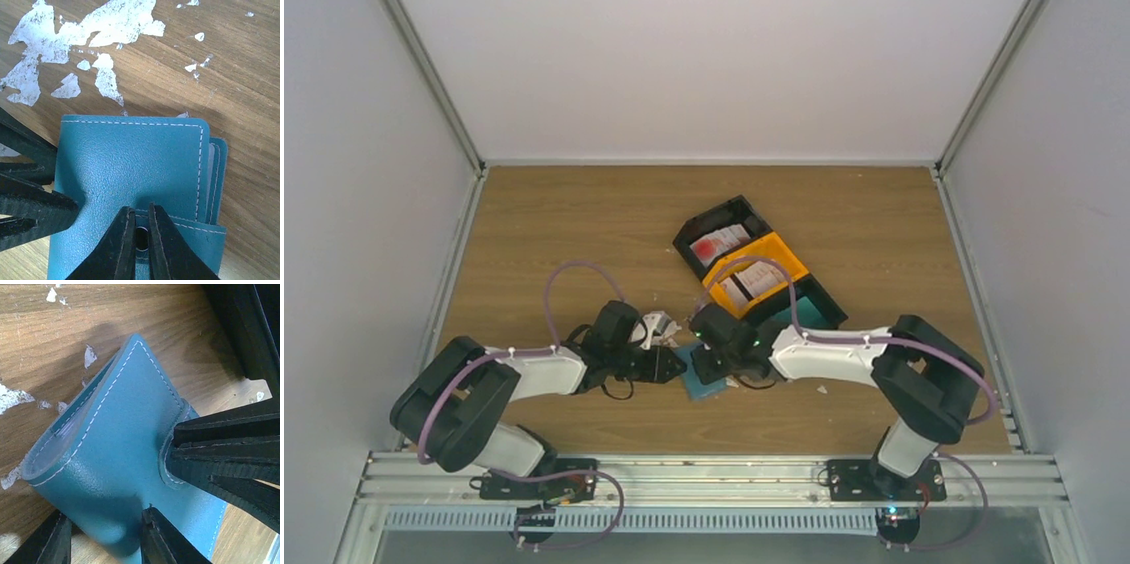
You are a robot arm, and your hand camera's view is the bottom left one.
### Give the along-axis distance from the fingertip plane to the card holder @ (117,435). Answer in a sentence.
Looking down the gripper's axis, the fingertips are behind the card holder @ (117,435) by 0.3 in.

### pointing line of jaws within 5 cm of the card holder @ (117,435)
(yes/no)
Yes

